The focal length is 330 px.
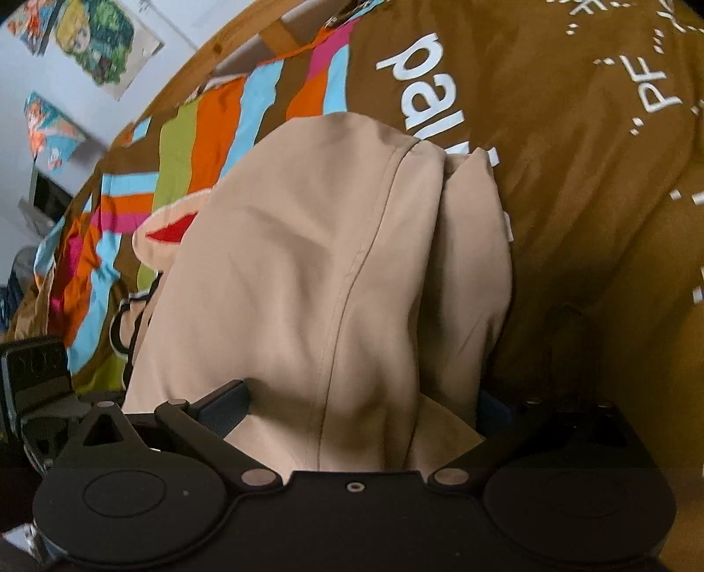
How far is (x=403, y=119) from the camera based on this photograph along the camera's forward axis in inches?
9.66

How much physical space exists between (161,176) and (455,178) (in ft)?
1.75

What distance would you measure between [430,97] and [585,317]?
0.701 ft

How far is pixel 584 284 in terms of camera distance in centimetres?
11.1

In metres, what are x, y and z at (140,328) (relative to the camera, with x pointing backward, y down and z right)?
(-0.372, 0.033, -0.291)

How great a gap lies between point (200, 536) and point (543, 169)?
0.612 feet

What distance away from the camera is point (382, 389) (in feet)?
0.35

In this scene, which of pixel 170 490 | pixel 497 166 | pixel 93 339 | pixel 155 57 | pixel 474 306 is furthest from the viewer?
pixel 155 57

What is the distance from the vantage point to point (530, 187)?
143mm

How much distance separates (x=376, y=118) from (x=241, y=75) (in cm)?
40.1

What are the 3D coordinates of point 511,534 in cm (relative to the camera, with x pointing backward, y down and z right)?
(-3.7, 3.6, 2.4)

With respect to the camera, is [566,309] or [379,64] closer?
[566,309]

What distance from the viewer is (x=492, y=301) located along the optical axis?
0.448 ft

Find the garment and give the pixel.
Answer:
[317, 272]

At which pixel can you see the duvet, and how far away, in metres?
[593, 176], 0.113 metres

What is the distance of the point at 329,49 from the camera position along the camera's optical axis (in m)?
0.34

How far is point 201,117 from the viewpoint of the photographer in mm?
461

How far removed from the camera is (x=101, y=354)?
0.39 meters

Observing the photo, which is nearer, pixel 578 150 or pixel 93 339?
pixel 578 150
